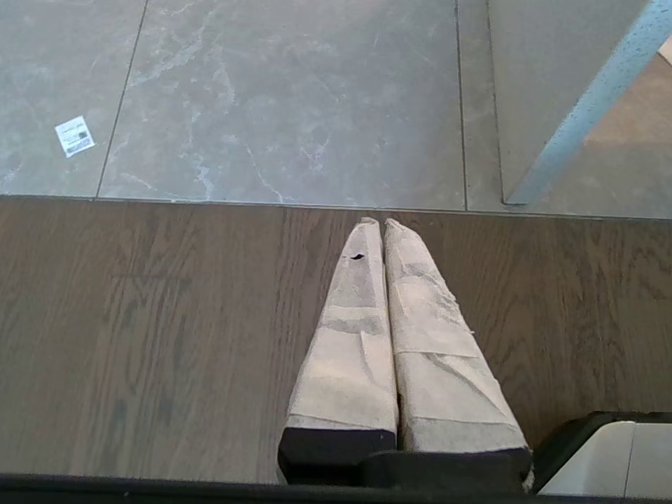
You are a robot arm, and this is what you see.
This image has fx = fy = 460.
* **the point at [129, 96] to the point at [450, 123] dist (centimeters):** 60.4
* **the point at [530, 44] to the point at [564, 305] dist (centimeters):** 40.1
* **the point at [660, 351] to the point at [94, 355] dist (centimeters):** 86.5
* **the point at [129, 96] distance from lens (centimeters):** 86.2
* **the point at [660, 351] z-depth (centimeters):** 68.2
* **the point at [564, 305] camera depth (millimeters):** 710
